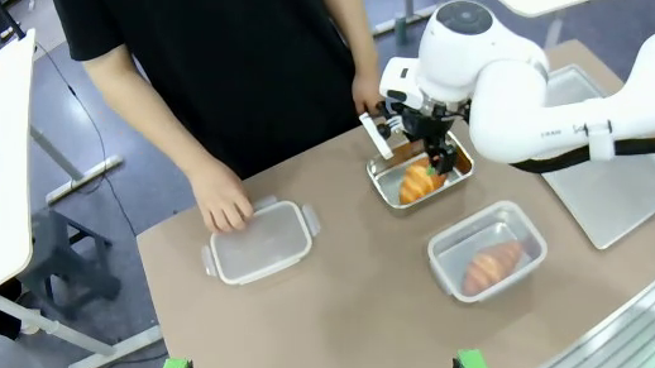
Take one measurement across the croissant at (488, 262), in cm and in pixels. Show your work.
Actual size ≈ 6.1 cm
Opposite edges: (481, 250), (500, 281)
Size in the image = √((500 − 481)² + (281 − 250)²) = 36 px
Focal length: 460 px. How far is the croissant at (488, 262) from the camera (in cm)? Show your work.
Distance = focal length × actual size ÷ size in the image = 460 × 6.1 ÷ 36 = 77.9 cm
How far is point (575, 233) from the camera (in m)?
0.79
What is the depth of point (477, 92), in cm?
53.7
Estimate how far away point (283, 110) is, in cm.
90.8
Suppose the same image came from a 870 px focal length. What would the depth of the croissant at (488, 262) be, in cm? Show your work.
Distance = focal length × actual size ÷ size in the image = 870 × 6.1 ÷ 36 = 147.4 cm
